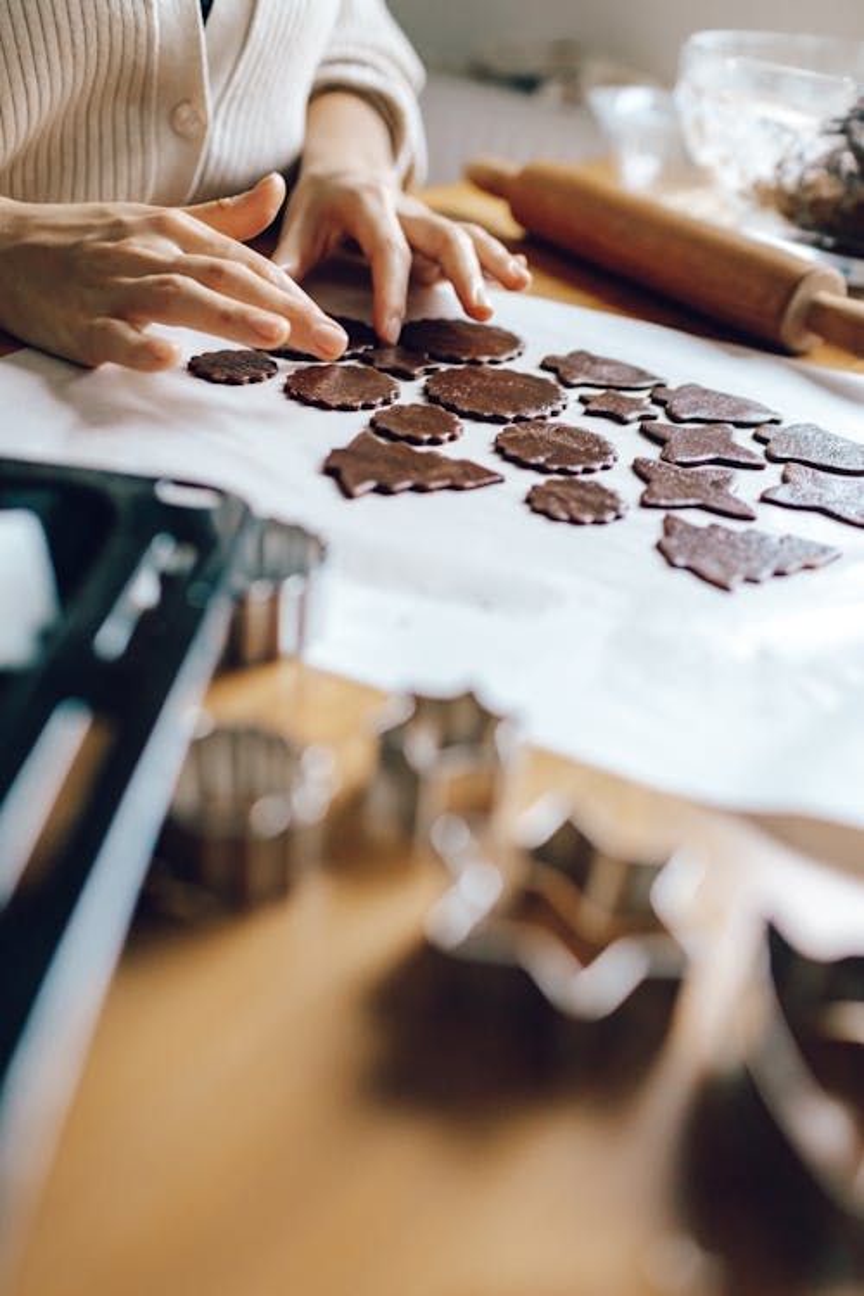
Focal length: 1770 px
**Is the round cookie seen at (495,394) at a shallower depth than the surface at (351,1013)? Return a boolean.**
false

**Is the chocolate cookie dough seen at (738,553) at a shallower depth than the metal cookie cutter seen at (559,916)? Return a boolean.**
false

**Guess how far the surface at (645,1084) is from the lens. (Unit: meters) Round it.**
0.46 m

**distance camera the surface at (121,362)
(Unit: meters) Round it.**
0.73 m

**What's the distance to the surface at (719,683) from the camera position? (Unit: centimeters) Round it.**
60 cm

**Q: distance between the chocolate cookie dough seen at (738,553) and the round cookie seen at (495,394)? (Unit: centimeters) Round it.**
16 cm

